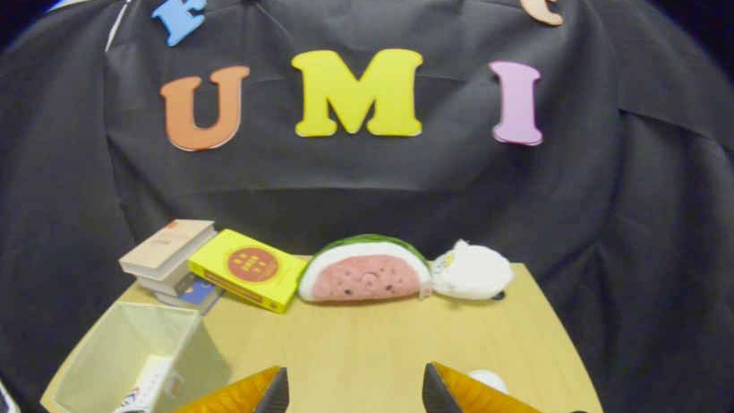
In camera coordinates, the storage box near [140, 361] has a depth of 14 in.
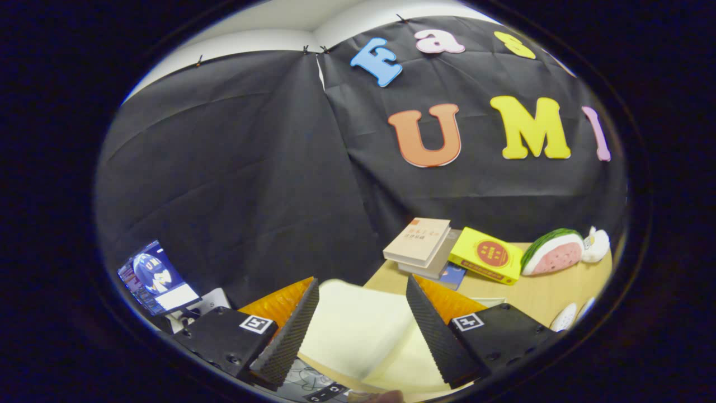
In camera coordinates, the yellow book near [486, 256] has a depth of 18 in.
